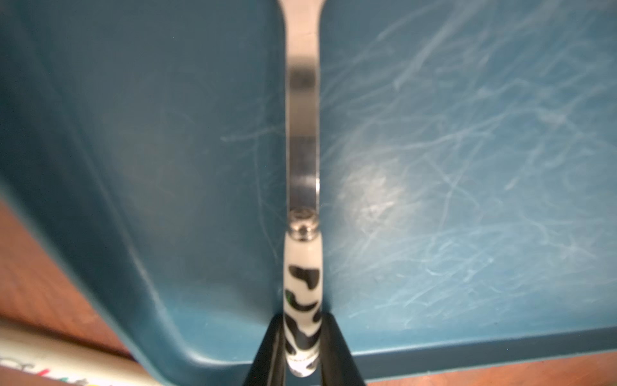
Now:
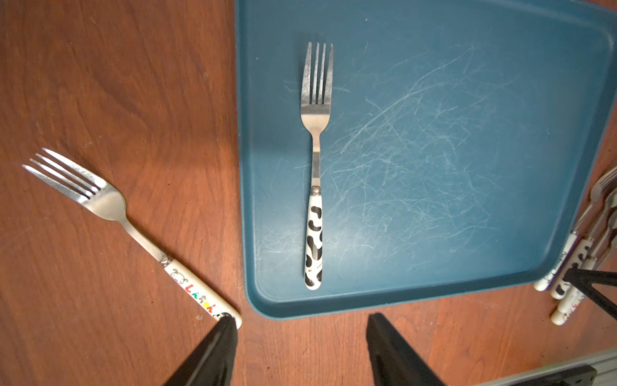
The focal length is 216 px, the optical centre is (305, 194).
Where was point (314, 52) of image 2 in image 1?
out of view
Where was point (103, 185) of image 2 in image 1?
out of view
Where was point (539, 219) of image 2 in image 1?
out of view
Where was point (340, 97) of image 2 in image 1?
out of view
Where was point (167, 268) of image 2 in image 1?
out of view
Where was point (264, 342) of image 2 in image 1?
out of view
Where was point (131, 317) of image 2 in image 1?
out of view
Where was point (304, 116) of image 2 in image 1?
out of view
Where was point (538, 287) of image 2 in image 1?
out of view
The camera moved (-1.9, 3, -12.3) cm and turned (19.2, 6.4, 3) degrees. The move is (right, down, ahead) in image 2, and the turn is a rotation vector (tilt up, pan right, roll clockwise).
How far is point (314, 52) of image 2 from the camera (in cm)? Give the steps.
Match in image 1: out of view, so can't triangulate
Depth by eye ≈ 15.5 cm
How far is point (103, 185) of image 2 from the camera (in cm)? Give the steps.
Match in image 1: out of view, so can't triangulate
Depth by eye ≈ 15.0 cm
